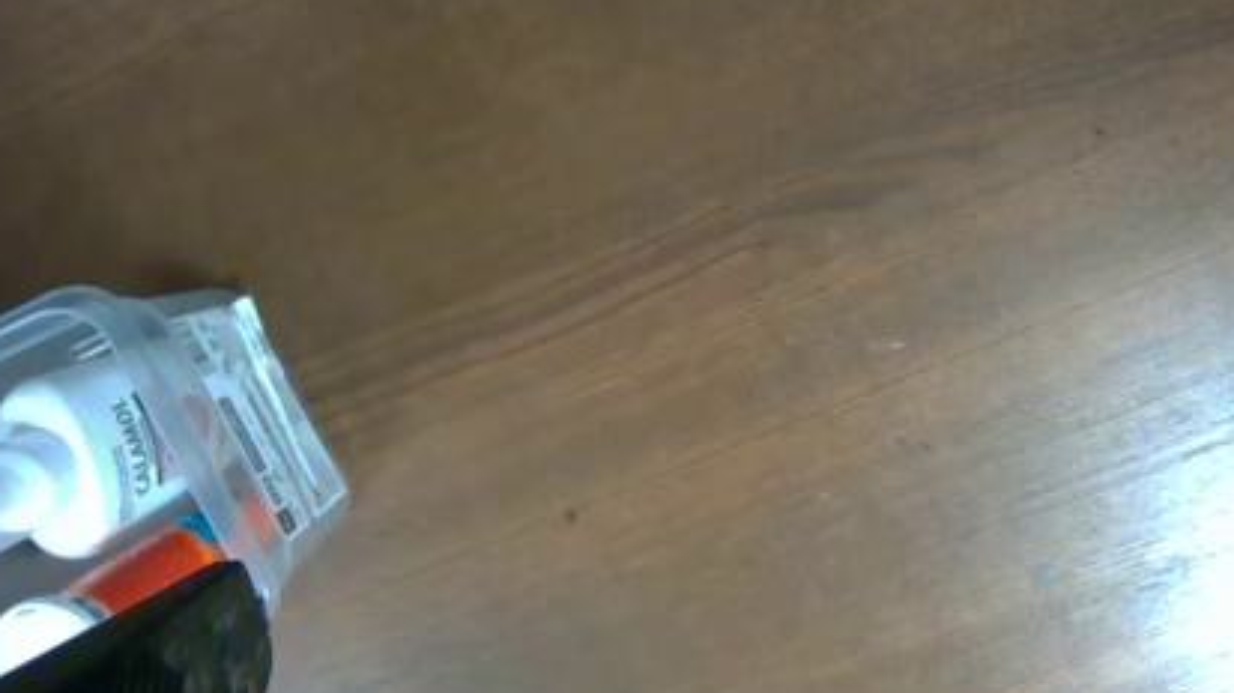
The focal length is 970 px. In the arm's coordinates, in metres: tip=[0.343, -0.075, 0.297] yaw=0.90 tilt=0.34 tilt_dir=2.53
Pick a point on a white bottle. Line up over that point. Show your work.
White bottle: at (70, 476)
Spot straight below the gripper: (749, 279)
Offset right in the picture ≈ -0.217 m
Offset up in the picture ≈ -0.055 m
Picture right, in the arm's axes = (cos(yaw), sin(yaw)) = (cos(0.90), sin(0.90)) = (0.622, 0.783)
Picture up, in the arm's axes = (-sin(yaw), cos(yaw)) = (-0.783, 0.622)
Move = offset right × picture right + offset up × picture up = -0.217 × (0.622, 0.783) + (-0.055) × (-0.783, 0.622) = (-0.092, -0.204) m
Goal = tip + move = (0.343, -0.075) + (-0.092, -0.204) = (0.251, -0.279) m
Distance to move = √((-0.092)² + (-0.204)²) = 0.224 m
Lined up to begin with (within 0.02 m)? 0.224 ≥ 0.02, so no
